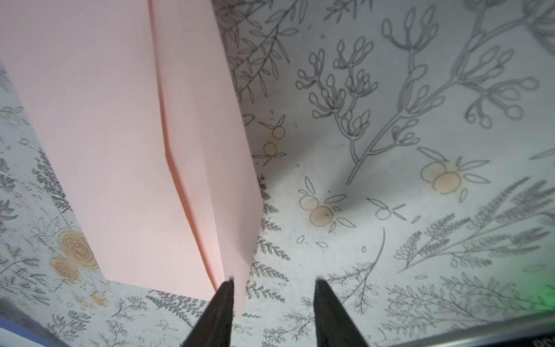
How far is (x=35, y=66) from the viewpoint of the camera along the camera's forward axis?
4.39 inches

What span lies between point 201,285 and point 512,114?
183mm

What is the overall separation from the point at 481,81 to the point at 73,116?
191mm

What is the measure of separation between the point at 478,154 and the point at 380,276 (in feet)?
0.25

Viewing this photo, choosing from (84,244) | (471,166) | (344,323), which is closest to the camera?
(344,323)

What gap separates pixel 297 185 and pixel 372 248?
0.05 m

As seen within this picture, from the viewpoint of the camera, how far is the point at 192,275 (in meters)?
0.15

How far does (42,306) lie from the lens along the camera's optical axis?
0.771 ft

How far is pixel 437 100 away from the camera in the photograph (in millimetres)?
85

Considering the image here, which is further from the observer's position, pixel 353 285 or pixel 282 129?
pixel 353 285

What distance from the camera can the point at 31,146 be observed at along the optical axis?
0.14 m

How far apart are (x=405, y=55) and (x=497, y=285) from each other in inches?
4.67

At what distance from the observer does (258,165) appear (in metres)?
0.11

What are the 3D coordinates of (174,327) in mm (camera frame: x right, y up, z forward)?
(-93, -128, 199)

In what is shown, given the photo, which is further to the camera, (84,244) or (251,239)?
(84,244)

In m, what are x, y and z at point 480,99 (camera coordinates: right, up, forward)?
(0.075, 0.026, 0.083)

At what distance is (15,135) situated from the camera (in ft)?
0.45

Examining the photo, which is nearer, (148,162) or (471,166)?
(471,166)

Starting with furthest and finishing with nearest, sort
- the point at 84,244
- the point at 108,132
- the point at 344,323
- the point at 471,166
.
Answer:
the point at 84,244
the point at 108,132
the point at 471,166
the point at 344,323

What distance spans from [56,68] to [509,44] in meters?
0.19

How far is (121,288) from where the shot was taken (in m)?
0.19

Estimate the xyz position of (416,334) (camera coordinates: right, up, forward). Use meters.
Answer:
(0.087, -0.093, 0.142)

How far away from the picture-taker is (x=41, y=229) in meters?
0.17
